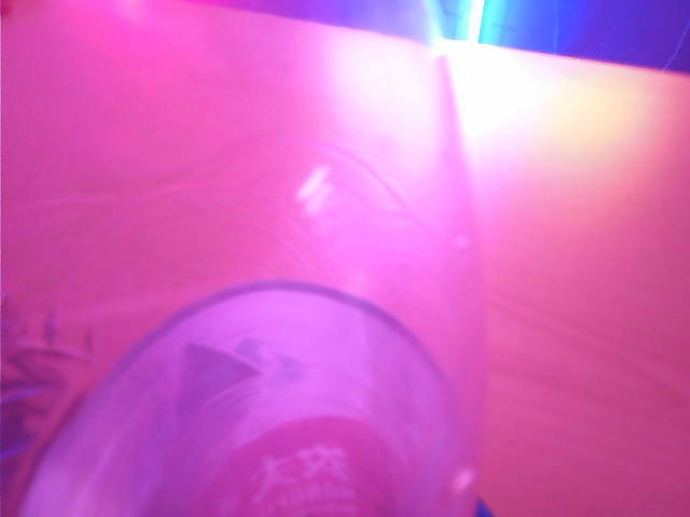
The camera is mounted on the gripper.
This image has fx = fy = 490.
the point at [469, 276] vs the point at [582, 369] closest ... point at [582, 369]
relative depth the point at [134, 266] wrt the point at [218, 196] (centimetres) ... -5.4
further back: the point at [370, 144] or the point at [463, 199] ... point at [370, 144]
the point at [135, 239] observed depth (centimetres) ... 33.2
